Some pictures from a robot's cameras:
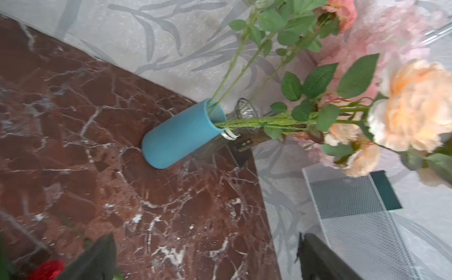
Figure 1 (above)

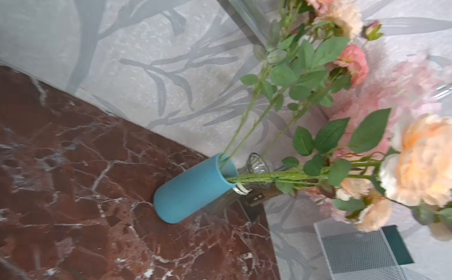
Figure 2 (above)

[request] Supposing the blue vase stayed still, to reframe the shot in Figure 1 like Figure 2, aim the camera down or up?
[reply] Up
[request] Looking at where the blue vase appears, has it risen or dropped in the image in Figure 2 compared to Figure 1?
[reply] Dropped
